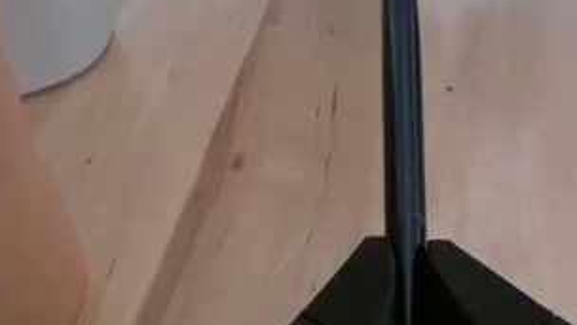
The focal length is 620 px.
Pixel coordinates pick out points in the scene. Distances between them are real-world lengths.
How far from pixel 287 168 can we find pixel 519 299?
10.0cm

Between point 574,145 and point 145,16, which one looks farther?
point 145,16

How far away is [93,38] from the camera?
0.637ft

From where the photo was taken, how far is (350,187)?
0.17 m

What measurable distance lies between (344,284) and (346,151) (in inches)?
3.62

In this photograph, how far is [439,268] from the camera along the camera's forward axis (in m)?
0.09

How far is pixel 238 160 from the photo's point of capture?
6.81 inches

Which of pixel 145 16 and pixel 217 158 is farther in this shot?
pixel 145 16

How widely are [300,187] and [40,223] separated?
0.07 m

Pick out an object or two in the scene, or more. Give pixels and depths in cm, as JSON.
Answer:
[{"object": "brush", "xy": [399, 103], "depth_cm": 11.9}]

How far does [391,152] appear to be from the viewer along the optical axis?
0.12 metres

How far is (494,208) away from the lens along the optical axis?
0.16 m

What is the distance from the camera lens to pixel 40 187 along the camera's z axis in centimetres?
12.8

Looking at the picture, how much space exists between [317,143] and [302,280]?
0.04 meters

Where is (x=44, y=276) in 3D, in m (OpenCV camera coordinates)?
(-0.049, 0.023, 0.130)

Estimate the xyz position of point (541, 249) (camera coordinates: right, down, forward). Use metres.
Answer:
(0.066, 0.023, 0.154)

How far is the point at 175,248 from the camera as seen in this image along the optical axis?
15.6 centimetres

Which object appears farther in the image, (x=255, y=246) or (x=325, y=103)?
(x=325, y=103)
